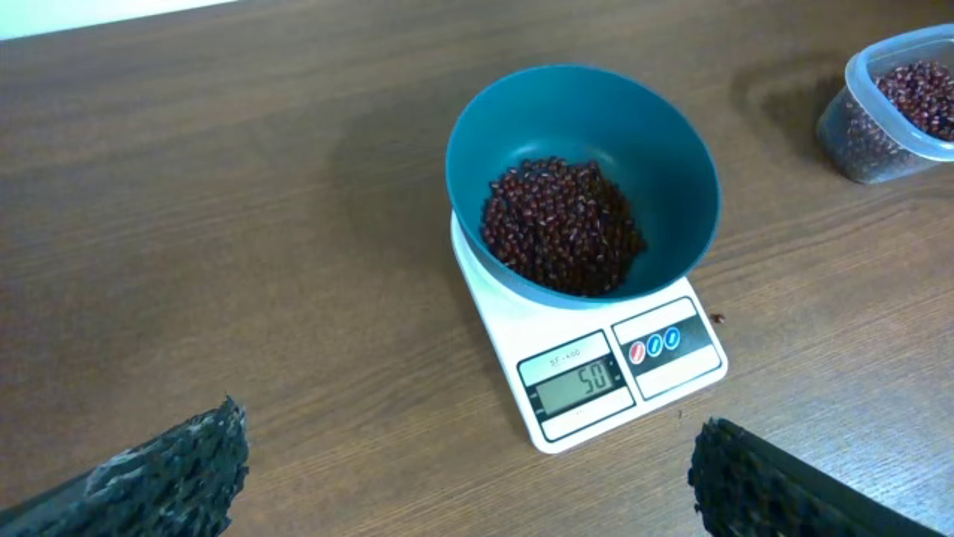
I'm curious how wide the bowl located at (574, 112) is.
6.5 inches
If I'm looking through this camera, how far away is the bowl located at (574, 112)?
13.8 inches
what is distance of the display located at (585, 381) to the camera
12.8 inches
